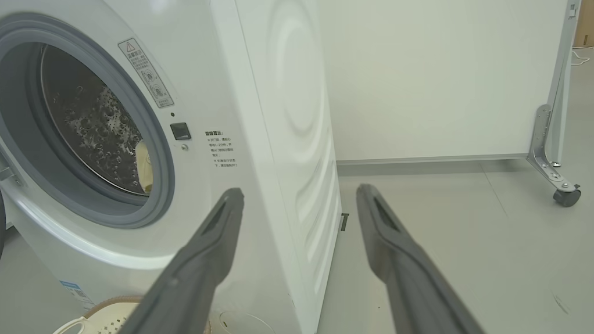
| camera range to the surface at <214, 252> (centimetres) | 8 |
| camera range to the surface at <11, 236> (centimetres) | 114 |
| camera range to the surface at <139, 1> (centimetres) | 26 |
| camera range to the surface at <325, 237> (centimetres) | 64 |
| camera range to the surface at <201, 51> (centimetres) | 27 |
